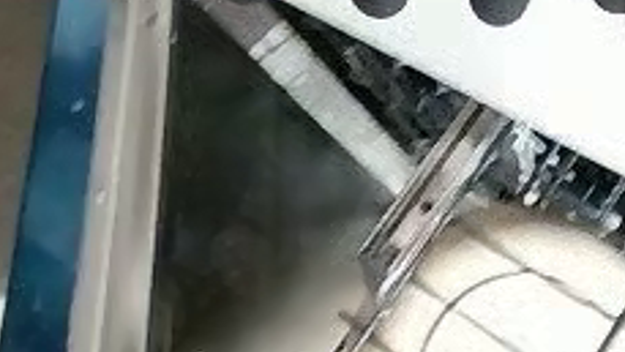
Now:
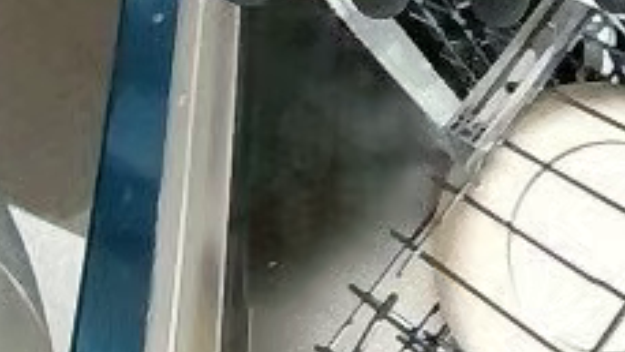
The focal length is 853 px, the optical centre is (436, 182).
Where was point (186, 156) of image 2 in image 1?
[104, 255]
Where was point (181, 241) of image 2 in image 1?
out of view
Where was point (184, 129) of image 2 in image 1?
[102, 226]
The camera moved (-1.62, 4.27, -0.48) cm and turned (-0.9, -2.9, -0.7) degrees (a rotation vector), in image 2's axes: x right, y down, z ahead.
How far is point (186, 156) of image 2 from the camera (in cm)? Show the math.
Same point in image 1: (104, 255)
Lens distortion: small
Without the rotation = (104, 255) rotated by (0.9, 2.9, 0.7) degrees = (152, 237)
Parallax in y = 237 - 156 = 81 px
Pixels from centre = 237 - 182 = 55 px
Depth = (focal length * move down - pixels from centre * move ahead) / parallax = (853 * 4.27 - 55 * (-0.48)) / 81 = (3642.31 - (-26.4)) / 81 = 3668.71 / 81 = 45.3 cm
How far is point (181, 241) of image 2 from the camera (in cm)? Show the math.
Same point in image 1: out of view, so can't triangulate
Estimated depth ~ 43.5 cm
